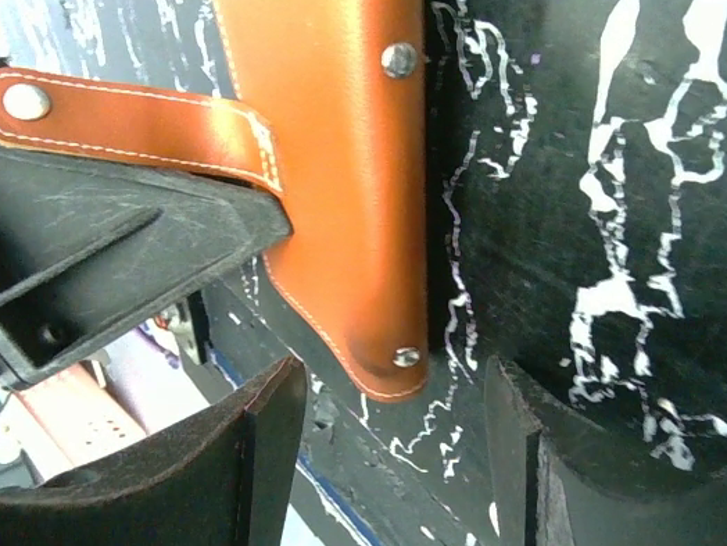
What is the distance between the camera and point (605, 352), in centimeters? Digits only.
12.0
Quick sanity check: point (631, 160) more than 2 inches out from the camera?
Yes.
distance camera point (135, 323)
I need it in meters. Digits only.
0.177
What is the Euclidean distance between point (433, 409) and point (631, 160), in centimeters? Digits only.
10.4
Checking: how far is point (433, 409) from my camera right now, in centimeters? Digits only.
18.2
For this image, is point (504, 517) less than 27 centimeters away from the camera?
Yes.
